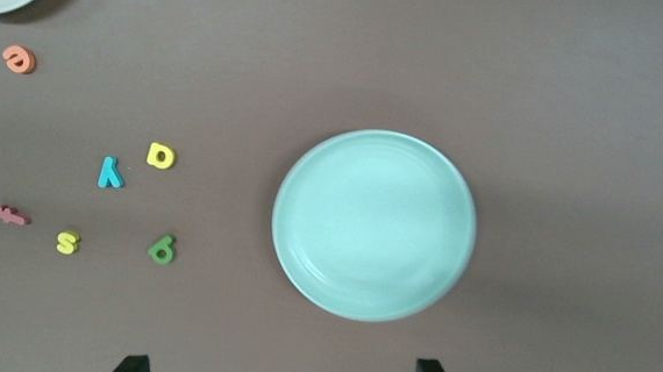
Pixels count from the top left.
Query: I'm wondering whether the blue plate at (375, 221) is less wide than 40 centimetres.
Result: Yep
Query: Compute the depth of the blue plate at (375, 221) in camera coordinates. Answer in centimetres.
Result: 46.7
